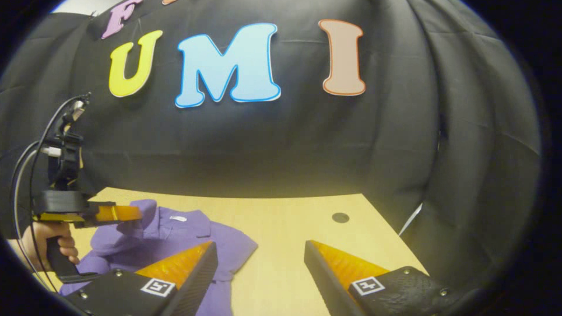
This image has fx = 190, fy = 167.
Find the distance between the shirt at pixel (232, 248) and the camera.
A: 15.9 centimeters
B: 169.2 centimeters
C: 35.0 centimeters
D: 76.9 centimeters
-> C
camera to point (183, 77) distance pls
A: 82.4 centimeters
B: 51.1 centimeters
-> B
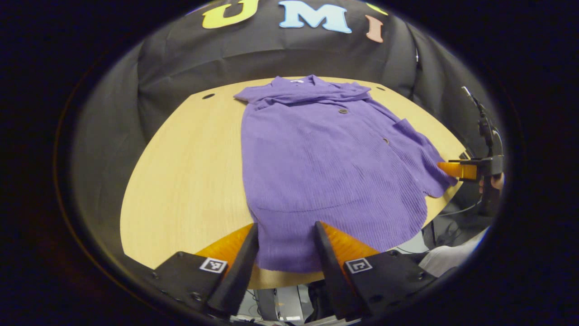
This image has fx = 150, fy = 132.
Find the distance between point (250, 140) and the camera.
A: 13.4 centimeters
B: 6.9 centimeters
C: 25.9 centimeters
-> C
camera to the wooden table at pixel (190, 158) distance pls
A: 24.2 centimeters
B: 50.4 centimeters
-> A
